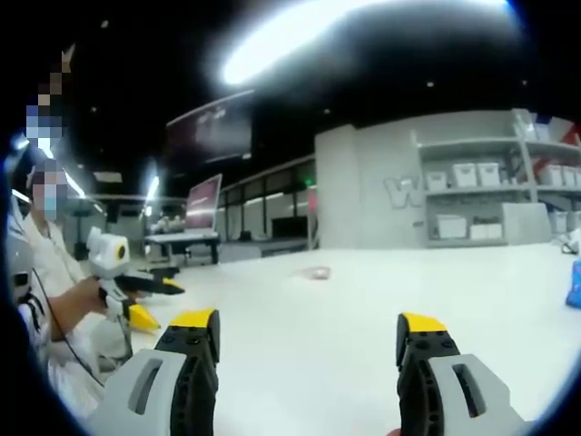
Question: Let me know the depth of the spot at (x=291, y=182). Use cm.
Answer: Approximately 409.3 cm.

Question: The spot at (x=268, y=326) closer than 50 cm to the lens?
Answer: Yes.

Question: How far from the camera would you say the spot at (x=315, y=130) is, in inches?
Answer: Approximately 129.2 in.

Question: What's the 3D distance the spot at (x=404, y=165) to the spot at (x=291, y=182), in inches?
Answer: Approximately 93.1 in.

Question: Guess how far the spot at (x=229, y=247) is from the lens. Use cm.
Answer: Approximately 253.9 cm.

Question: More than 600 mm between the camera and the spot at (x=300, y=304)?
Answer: No.

